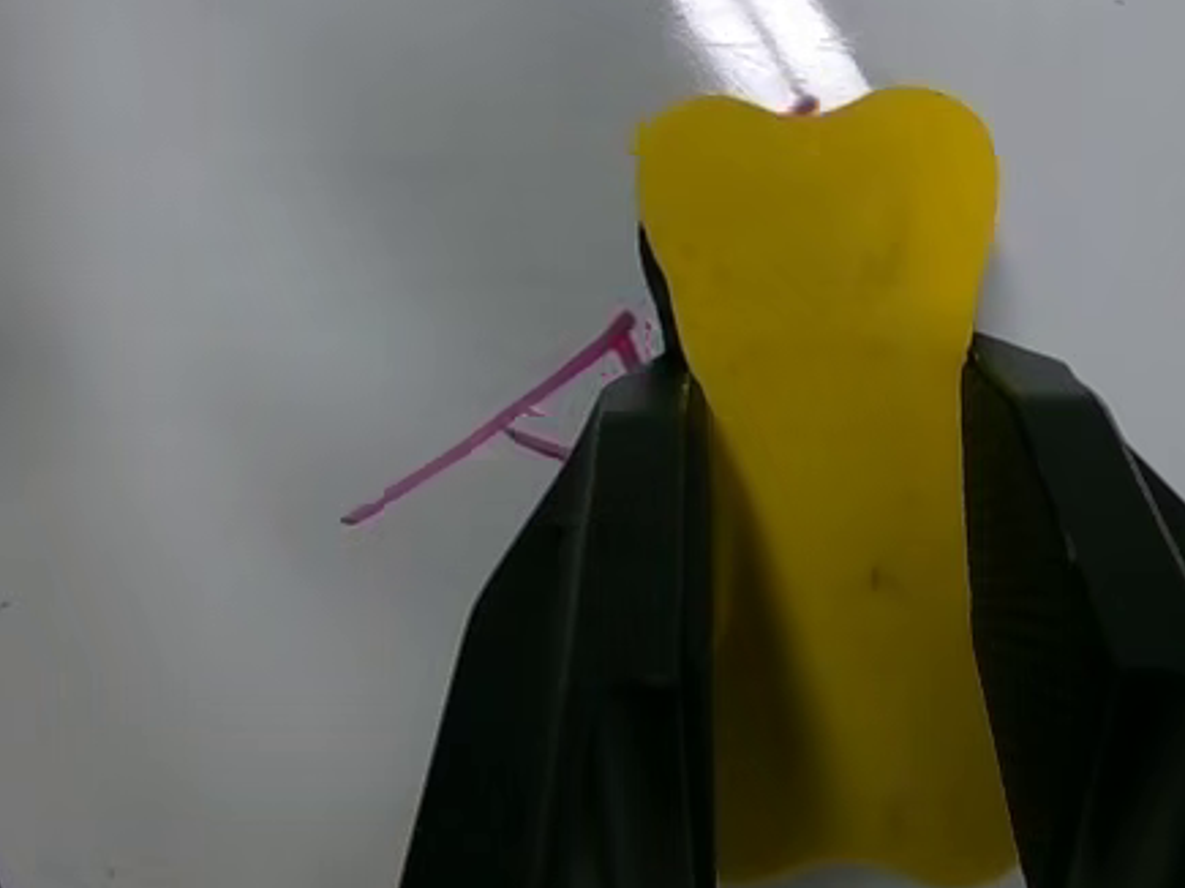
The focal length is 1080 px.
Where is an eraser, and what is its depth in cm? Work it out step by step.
Position in the image: (832, 450)
Edges: (813, 115), (854, 863)
Size in the image = √((854 - 813)² + (863 - 115)²) = 749 px
Physical size ≈ 6.4 cm
Distance from the camera = focal length × physical size / size in the image = 1080 × 6.4 / 749 = 9.2 cm
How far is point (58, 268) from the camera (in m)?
0.127
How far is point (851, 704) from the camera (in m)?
0.090
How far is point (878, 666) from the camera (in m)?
0.090
